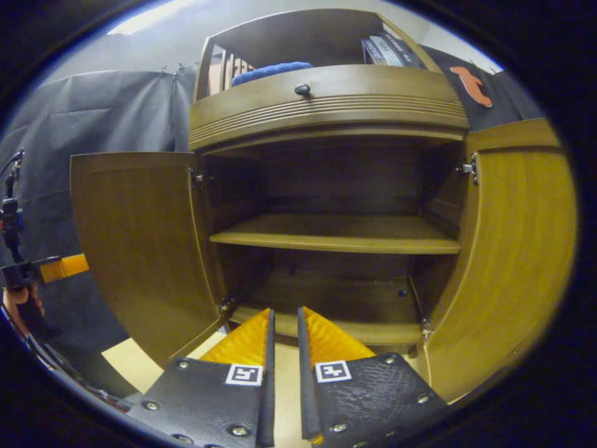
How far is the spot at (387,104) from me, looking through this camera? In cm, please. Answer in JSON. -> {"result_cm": 23.6}
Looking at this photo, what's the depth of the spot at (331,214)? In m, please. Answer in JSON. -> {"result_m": 0.566}
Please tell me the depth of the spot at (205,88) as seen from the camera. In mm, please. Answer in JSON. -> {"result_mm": 361}
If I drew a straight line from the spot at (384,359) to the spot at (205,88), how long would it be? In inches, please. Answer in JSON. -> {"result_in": 24.5}
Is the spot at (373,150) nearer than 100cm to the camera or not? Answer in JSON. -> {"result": true}
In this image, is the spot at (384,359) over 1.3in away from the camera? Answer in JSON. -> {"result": true}
